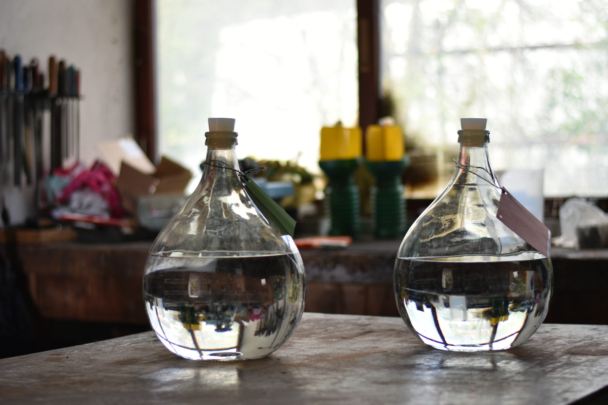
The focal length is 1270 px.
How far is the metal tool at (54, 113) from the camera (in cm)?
430.0
